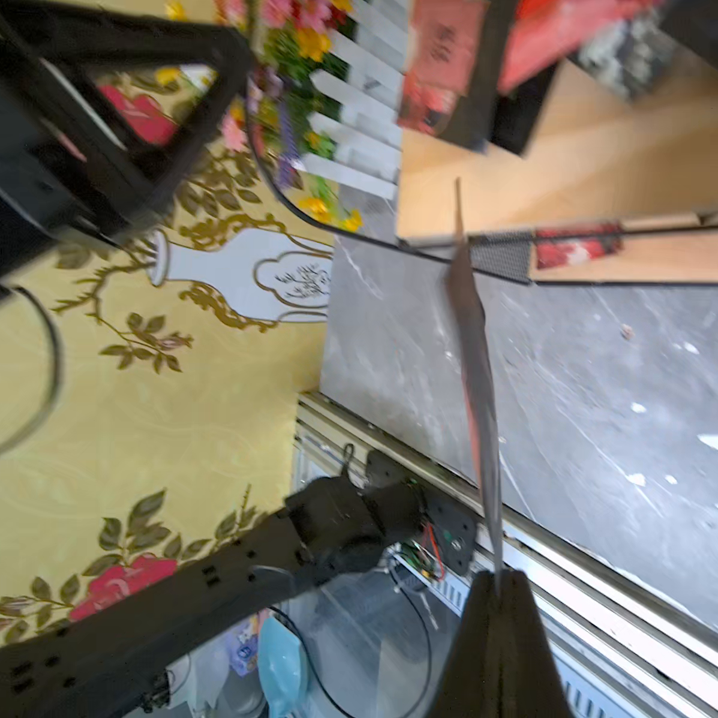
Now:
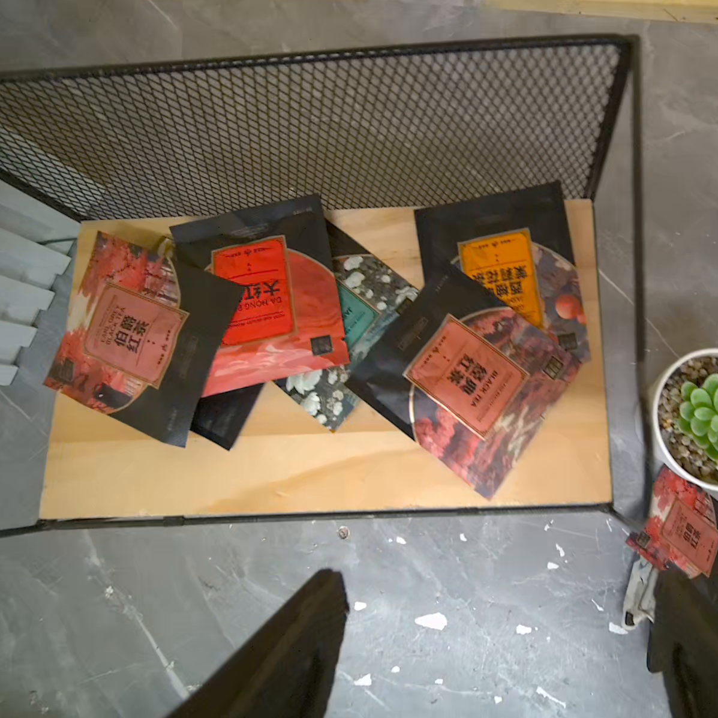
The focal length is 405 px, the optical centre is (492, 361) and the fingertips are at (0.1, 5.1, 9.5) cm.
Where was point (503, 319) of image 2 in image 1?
out of view
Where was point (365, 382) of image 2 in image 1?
[689, 16]
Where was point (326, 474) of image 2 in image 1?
[620, 172]
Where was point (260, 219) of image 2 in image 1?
out of view
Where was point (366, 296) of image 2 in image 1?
out of view
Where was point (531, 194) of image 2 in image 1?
out of view
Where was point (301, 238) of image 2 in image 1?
out of view
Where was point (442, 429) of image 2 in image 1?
out of view
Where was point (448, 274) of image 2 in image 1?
out of view
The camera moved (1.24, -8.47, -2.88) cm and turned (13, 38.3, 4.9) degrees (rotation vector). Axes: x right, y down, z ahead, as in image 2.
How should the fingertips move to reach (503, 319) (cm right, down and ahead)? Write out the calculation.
In image 1: out of view, so can't triangulate
Estimated depth ≈ 20.9 cm
Right of the camera ≈ 0.6 cm
Down from the camera ≈ -2.0 cm
From the fingertips = (right, down, depth) - fingertips = (0.6, -2.0, 20.9) - (0.1, 5.1, 9.5) = (0.5, -7.1, 11.4) cm
Between the fingers? no
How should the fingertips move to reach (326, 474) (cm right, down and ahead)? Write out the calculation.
In image 1: (620, 172)
Lens distortion: small, but non-square pixels can throw off triangulation
Estimated depth ≈ 20.2 cm
Right of the camera ≈ -8.3 cm
Down from the camera ≈ 5.3 cm
From the fingertips = (right, down, depth) - fingertips = (-8.3, 5.3, 20.2) - (0.1, 5.1, 9.5) = (-8.4, 0.2, 10.7) cm
Between the fingers? no
